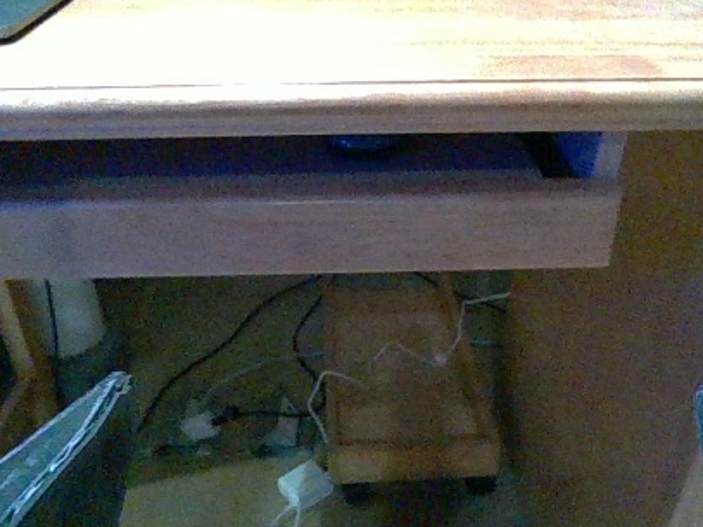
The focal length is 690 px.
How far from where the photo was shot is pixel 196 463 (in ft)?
3.66

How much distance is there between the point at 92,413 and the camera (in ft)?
0.29

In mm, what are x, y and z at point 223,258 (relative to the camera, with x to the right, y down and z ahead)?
(-69, -3, 374)

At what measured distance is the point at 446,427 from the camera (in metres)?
1.04

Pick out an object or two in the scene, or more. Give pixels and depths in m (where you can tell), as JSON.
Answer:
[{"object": "wooden stand", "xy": [398, 401]}, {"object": "pull-out tray", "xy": [218, 225], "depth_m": 0.363}]

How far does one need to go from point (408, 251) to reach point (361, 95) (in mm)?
91

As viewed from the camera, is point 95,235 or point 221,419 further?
point 221,419

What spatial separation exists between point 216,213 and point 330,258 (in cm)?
6.6

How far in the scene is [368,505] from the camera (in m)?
1.04

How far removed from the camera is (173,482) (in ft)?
3.56

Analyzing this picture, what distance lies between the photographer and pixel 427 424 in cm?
104.5

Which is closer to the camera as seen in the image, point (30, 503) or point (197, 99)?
point (30, 503)

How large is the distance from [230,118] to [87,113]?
0.223 ft

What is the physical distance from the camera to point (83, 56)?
1.280 ft

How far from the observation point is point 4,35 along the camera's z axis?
0.42 m

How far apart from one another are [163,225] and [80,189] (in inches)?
1.86

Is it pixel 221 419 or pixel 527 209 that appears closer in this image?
pixel 527 209

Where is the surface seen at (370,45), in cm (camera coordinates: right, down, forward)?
(1.1, -12.9, 40.4)
